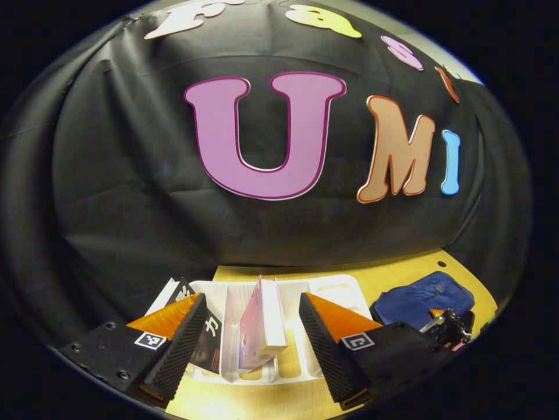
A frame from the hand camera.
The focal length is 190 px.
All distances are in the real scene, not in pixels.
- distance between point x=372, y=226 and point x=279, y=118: 39.7 cm
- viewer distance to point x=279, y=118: 32.7 cm
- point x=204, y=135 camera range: 34.3 cm
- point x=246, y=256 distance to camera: 54.8 cm
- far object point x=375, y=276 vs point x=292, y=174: point x=375, y=276
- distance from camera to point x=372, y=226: 48.0 cm
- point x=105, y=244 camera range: 29.8 cm
